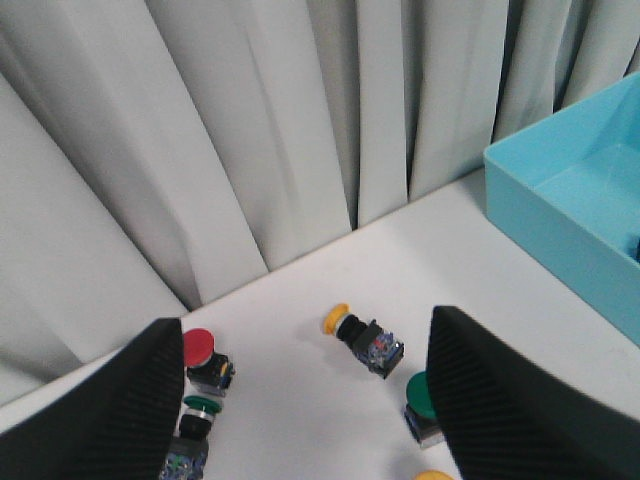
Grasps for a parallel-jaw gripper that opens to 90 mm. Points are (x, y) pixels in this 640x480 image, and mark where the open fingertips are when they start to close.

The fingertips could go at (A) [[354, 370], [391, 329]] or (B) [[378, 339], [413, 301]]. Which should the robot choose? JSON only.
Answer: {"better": "A", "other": "finger_hits_object"}

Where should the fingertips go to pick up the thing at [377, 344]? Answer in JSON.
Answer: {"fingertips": [[346, 364], [383, 323]]}

